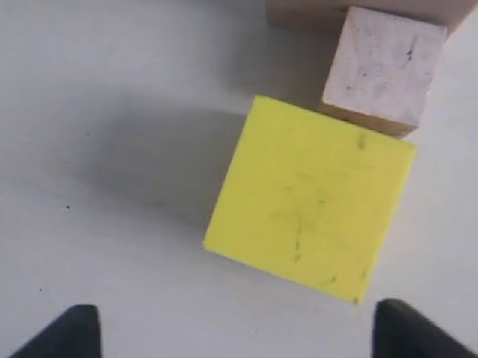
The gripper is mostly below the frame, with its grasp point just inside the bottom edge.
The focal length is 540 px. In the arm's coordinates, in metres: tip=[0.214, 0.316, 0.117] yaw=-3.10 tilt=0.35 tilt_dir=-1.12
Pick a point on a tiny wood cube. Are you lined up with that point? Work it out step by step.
Tiny wood cube: pixel (388, 55)
Going straight down, the gripper lands at: (260, 278)
Error right in the picture ≈ 0.046 m
Error up in the picture ≈ 0.084 m
Picture right, in the arm's axes = (cos(yaw), sin(yaw)) = (cos(-3.10), sin(-3.10)) = (-0.999, -0.042)
Picture up, in the arm's axes = (-sin(yaw), cos(yaw)) = (0.042, -0.999)
Move = error right × picture right + error up × picture up = 0.046 × (-0.999, -0.042) + 0.084 × (0.042, -0.999) = (-0.042, -0.086) m
Goal = tip + move = (0.214, 0.316) + (-0.042, -0.086) = (0.172, 0.230) m
Length of the move = √((-0.042)² + (-0.086)²) = 0.096 m
Lined up (within 0.02 m)? 0.096 ≥ 0.02, so no
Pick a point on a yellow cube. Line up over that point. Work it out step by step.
Yellow cube: pixel (312, 191)
Going straight down, the gripper lands at: (260, 278)
Error right in the picture ≈ 0.017 m
Error up in the picture ≈ 0.032 m
Picture right, in the arm's axes = (cos(yaw), sin(yaw)) = (cos(-3.10), sin(-3.10)) = (-0.999, -0.042)
Picture up, in the arm's axes = (-sin(yaw), cos(yaw)) = (0.042, -0.999)
Move = error right × picture right + error up × picture up = 0.017 × (-0.999, -0.042) + 0.032 × (0.042, -0.999) = (-0.016, -0.033) m
Goal = tip + move = (0.214, 0.316) + (-0.016, -0.033) = (0.198, 0.283) m
Length of the move = √((-0.016)² + (-0.033)²) = 0.037 m
Already lined up (within 0.02 m)? 0.037 ≥ 0.02, so no
